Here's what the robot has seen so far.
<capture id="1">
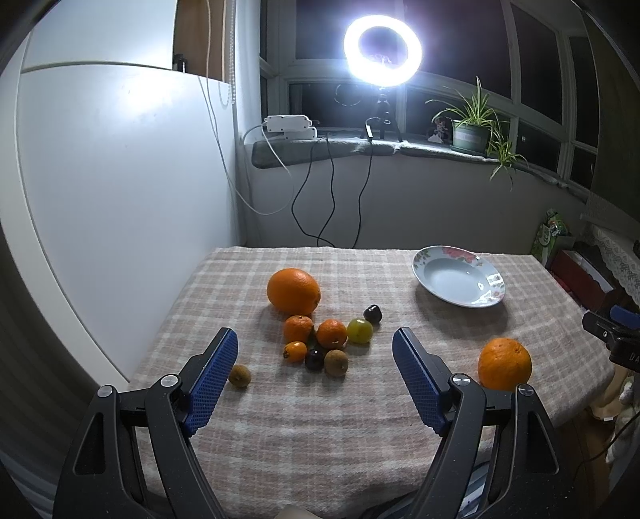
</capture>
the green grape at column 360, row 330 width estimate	3 cm
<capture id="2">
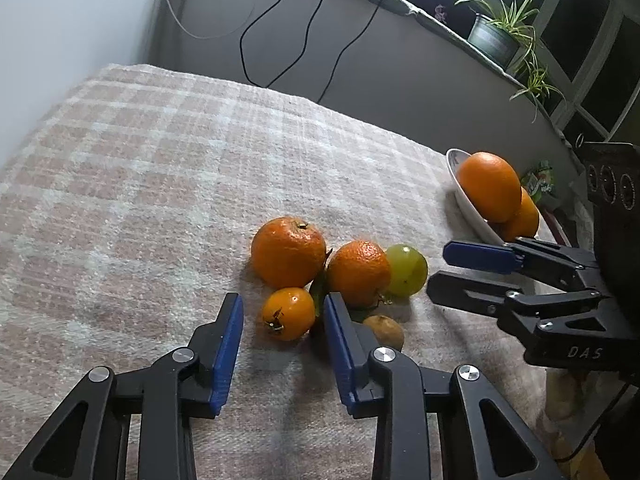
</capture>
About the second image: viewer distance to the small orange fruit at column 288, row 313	12 cm
